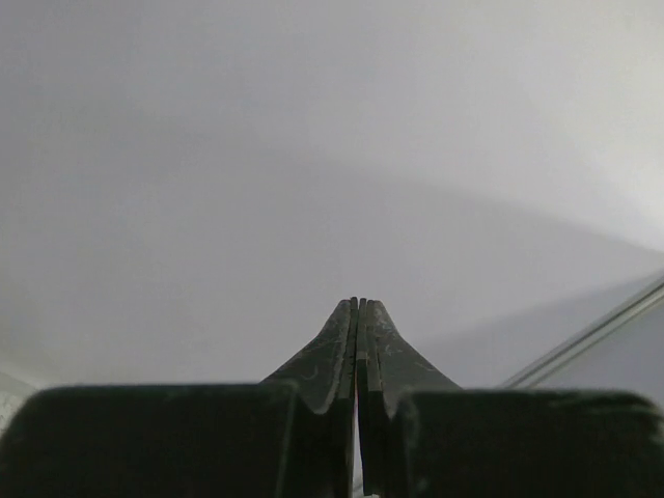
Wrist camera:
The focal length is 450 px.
> Is it the case that pixel column 3, row 356 lies farther from the camera than pixel column 573, row 412?
yes
> Does pixel column 100, row 51 or pixel column 548, row 361 sit farther from the camera? Answer in a sentence.
The farther one is pixel column 548, row 361.
> Please tell me the depth of pixel column 18, row 36 as seen from the camera. Answer in a sentence.
Its depth is about 37.0 cm.
